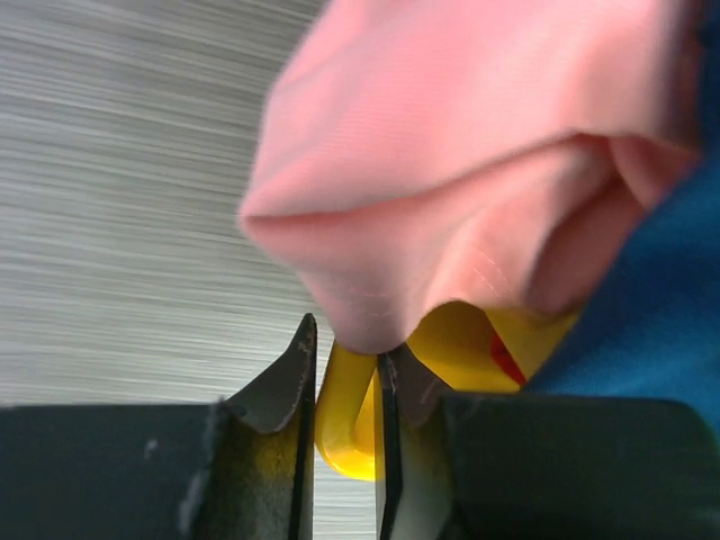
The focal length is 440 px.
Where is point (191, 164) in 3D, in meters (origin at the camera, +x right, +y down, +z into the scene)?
(-0.057, -0.036, 0.149)

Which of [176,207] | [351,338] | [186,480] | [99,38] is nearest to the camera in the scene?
[186,480]

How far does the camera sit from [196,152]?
0.484ft

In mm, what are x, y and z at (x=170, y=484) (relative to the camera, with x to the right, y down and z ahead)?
(-13, 15, 30)

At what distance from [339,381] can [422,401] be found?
1.67 inches

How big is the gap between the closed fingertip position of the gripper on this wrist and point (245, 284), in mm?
47

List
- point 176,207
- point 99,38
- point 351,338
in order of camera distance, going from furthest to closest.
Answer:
point 176,207, point 99,38, point 351,338

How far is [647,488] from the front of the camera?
0.030m

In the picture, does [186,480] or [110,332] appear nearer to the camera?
[186,480]

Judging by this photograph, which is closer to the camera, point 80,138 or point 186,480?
point 186,480

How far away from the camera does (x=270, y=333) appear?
17.9 cm

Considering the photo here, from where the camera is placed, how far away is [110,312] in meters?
0.163

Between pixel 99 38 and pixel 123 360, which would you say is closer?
pixel 99 38

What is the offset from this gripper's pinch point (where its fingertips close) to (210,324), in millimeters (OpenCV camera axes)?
(-55, 2, 23)

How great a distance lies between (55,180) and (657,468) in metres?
0.170

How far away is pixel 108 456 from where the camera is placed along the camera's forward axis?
31 millimetres

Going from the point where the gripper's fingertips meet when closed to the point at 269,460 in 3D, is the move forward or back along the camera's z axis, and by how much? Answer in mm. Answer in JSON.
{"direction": "back", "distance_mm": 99}

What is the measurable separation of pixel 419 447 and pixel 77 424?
1.23 inches

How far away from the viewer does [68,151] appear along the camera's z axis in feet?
0.459

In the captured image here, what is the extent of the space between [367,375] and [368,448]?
2.8 cm

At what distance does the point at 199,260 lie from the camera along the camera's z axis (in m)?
0.162

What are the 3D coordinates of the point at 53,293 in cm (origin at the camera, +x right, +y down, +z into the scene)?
(-11.0, 0.7, 15.6)

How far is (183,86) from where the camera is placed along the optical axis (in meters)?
0.139

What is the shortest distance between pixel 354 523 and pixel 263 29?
0.230m

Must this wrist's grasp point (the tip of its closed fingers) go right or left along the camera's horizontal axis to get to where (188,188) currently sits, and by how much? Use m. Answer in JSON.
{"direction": "left", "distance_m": 0.056}

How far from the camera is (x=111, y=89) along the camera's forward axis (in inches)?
5.35
